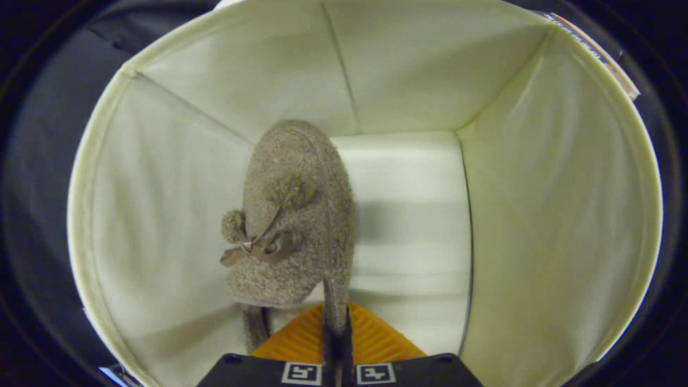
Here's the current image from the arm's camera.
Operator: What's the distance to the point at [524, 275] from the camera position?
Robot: 9.0 centimetres.
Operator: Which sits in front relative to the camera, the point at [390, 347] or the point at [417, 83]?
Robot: The point at [390, 347].
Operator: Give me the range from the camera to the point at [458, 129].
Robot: 16.2 centimetres.
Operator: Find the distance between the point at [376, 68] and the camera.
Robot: 9.7 centimetres.
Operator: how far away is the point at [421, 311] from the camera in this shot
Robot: 14.4 centimetres.
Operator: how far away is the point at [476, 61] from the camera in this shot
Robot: 7.8 centimetres.
